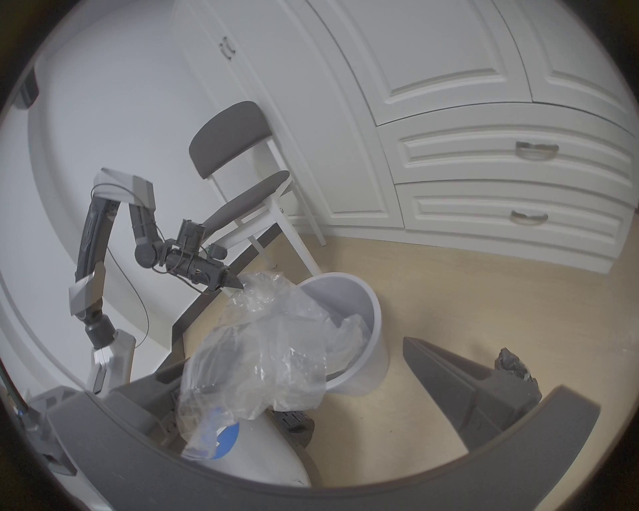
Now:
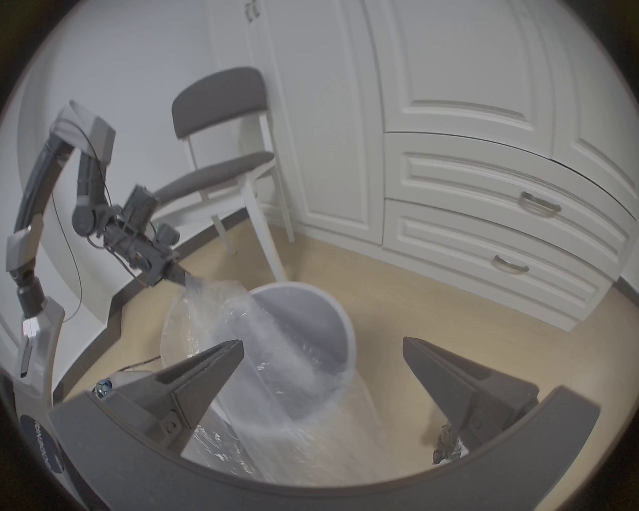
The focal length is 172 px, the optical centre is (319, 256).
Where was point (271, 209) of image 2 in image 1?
[299, 219]
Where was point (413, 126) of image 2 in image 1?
[398, 113]
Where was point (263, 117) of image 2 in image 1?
[270, 142]
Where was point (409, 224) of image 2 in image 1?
[424, 202]
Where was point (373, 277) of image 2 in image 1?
[403, 260]
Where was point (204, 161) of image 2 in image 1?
[232, 193]
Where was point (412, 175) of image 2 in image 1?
[412, 157]
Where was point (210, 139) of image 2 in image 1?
[229, 171]
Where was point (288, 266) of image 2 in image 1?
[324, 267]
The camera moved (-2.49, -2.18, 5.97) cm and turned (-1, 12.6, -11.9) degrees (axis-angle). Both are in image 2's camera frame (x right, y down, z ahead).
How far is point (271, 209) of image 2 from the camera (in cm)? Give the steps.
Match in image 1: (299, 219)
Lens distortion: small
Corrected for the turn = (299, 219) rotated by (1, -12.6, 11.9) degrees = (268, 206)
Shift in x = 268 − 271 = -3 px, too small to triangulate
Depth by eye ≈ 92.3 cm
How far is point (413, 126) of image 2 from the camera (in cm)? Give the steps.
Match in image 1: (398, 113)
Lens distortion: too large to triangulate
Depth by eye ≈ 31.2 cm
